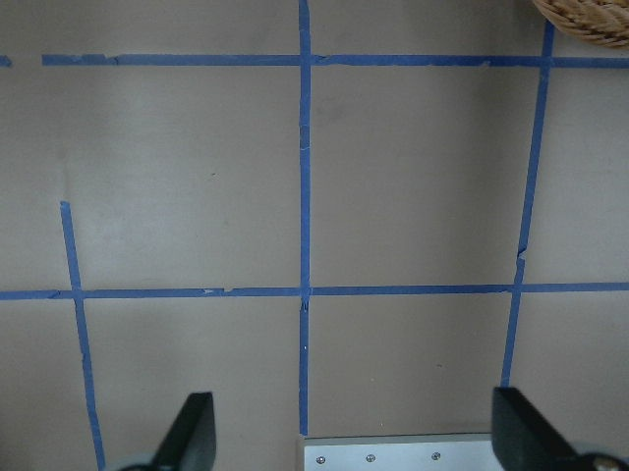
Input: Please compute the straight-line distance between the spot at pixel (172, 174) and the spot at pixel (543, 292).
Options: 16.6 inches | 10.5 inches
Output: 16.6 inches
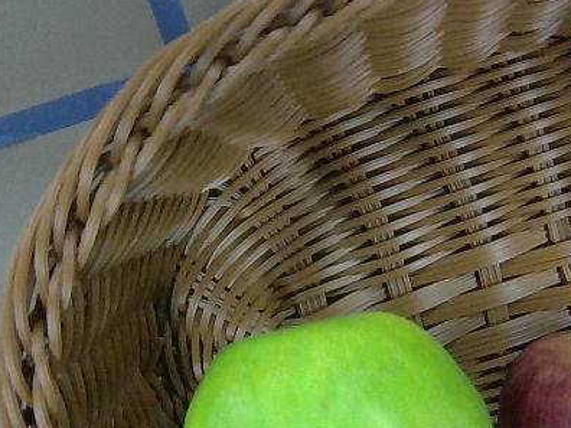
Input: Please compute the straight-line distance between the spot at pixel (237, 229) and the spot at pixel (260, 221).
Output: 0.3 inches.
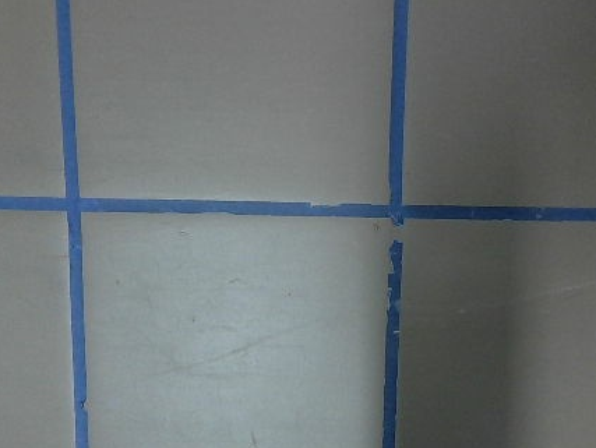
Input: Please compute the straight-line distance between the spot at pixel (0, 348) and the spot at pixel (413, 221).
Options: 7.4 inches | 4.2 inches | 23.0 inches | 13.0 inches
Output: 13.0 inches
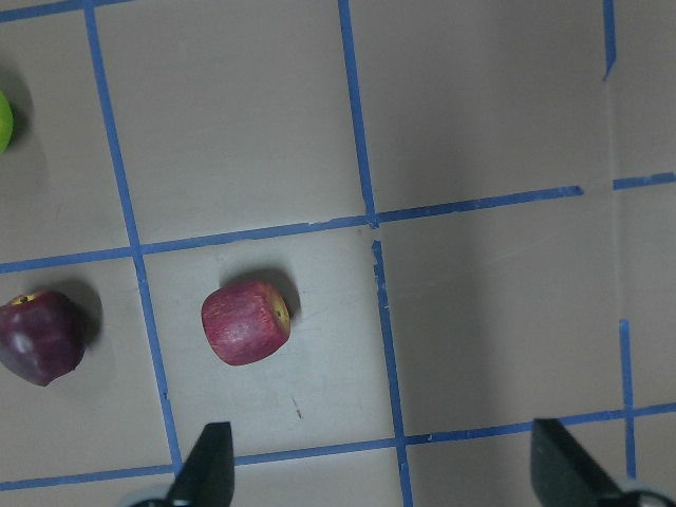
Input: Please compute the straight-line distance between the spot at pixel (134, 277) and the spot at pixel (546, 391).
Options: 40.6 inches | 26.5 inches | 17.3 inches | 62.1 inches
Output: 17.3 inches
